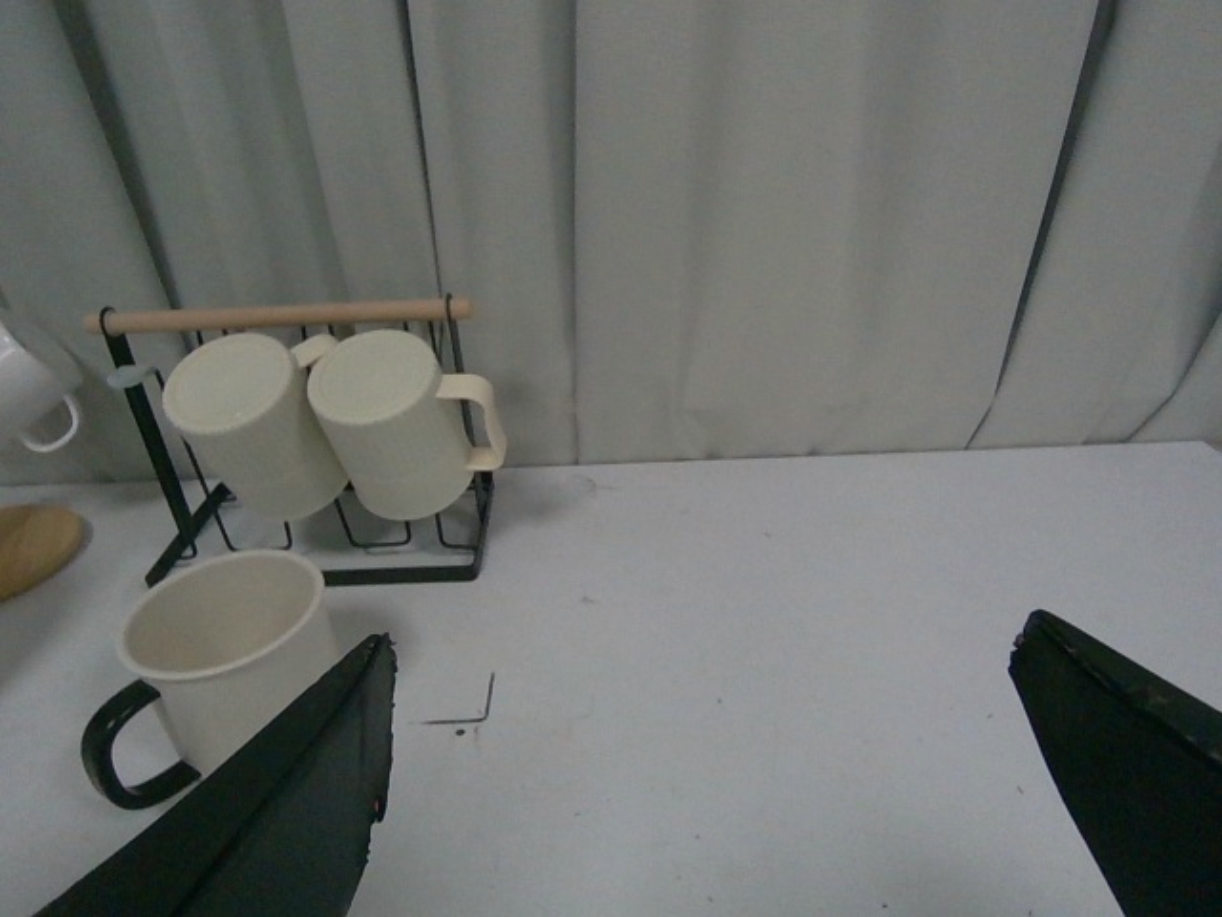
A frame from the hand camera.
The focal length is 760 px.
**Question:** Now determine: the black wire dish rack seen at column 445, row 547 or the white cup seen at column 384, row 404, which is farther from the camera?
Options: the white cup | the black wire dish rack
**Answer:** the black wire dish rack

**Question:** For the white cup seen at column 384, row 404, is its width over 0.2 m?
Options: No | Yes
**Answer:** No

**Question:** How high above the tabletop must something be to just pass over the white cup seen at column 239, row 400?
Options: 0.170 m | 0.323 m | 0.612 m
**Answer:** 0.170 m

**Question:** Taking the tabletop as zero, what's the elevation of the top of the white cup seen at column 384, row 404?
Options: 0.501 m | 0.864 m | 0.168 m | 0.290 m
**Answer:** 0.168 m

